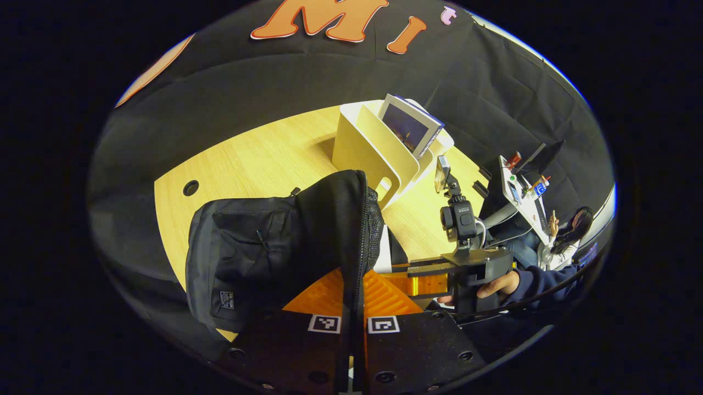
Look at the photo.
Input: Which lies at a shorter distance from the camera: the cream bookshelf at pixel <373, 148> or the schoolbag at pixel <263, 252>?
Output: schoolbag
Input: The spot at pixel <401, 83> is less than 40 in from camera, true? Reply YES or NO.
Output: YES
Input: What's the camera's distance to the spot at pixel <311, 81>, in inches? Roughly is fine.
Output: 18
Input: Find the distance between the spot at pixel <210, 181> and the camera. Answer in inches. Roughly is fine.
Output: 15
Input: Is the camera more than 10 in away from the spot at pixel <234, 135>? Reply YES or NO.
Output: YES
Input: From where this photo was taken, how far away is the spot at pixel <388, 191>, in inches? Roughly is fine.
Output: 15
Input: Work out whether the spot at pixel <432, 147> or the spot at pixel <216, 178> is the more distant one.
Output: spot at pixel <432, 147>
